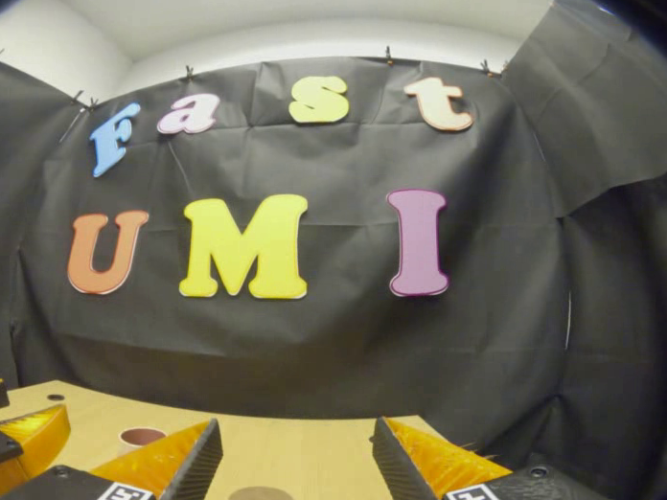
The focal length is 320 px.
- Which one's nearer, pixel x=199, y=284 or pixel x=434, y=105?
- Pixel x=199, y=284
- Which one's nearer, pixel x=394, y=204 or pixel x=83, y=149?
- Pixel x=394, y=204
- Which one's nearer, pixel x=360, y=346 or pixel x=221, y=214?
- Pixel x=360, y=346
- Work out how far pixel x=341, y=114 is from the camera's viewpoint. Use inches.
- 35.7 inches
- how far away is pixel x=360, y=346 from pixel x=199, y=284
Use inches.
- 17.7 inches
- So how far is pixel x=83, y=149 from pixel x=394, y=204 (inches)?
- 48.6 inches
